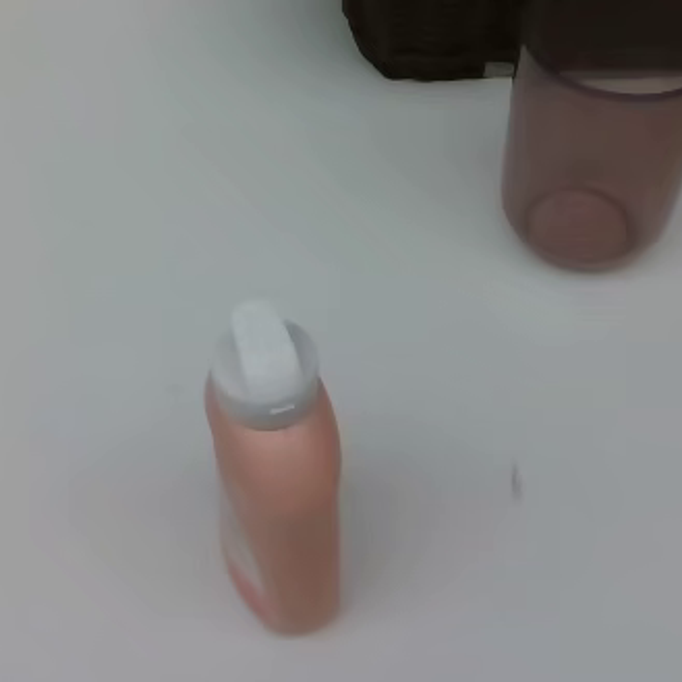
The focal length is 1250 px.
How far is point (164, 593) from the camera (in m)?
0.392
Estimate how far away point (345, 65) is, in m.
0.550
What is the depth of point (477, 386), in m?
0.440
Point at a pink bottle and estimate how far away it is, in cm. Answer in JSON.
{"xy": [276, 494], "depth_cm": 32.1}
